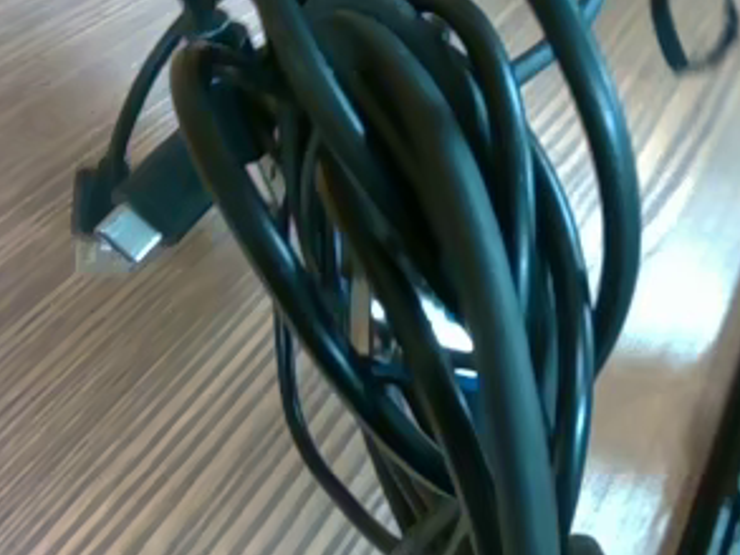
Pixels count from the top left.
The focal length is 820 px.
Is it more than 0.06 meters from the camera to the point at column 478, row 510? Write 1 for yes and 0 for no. 1
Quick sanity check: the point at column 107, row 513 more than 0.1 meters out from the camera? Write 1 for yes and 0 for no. 1
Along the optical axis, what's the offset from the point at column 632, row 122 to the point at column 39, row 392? -0.180 meters
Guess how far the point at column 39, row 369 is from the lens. 0.257 meters
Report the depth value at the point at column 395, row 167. 0.087 meters
